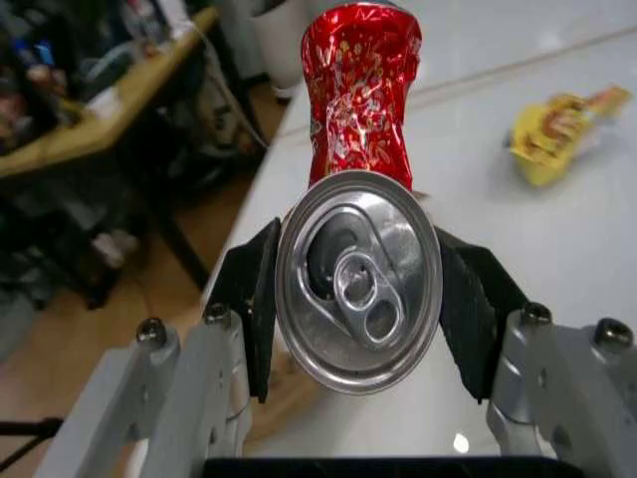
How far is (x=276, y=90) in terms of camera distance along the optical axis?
2.429m

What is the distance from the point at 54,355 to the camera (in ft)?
5.547

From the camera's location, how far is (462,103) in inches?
15.77

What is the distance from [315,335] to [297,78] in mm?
2348

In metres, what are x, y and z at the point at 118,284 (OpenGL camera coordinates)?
(-1.132, -0.197, -1.829)

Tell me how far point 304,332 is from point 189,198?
2.150 meters

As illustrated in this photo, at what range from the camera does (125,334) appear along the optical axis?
5.218 feet

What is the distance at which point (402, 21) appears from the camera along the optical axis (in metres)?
0.126

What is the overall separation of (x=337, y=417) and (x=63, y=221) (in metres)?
1.993

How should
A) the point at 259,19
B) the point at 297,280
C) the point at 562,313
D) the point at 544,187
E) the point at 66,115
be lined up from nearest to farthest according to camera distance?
the point at 297,280, the point at 562,313, the point at 544,187, the point at 66,115, the point at 259,19

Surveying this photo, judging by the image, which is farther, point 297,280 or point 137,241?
point 137,241

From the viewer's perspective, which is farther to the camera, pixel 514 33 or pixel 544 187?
pixel 514 33

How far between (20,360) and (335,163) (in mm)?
2373

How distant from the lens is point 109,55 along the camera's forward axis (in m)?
1.356

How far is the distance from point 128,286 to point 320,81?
197.9 centimetres

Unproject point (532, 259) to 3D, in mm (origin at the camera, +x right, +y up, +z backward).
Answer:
(179, -13, -265)

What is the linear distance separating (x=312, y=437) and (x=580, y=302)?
0.214 m

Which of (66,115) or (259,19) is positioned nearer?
(66,115)

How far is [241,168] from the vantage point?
2.070 m

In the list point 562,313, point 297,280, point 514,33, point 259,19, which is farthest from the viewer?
point 259,19

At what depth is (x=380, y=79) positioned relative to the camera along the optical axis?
12.9 cm

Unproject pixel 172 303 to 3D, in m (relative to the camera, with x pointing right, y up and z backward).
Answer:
(-0.718, -0.242, -1.599)

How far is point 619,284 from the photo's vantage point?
233 mm
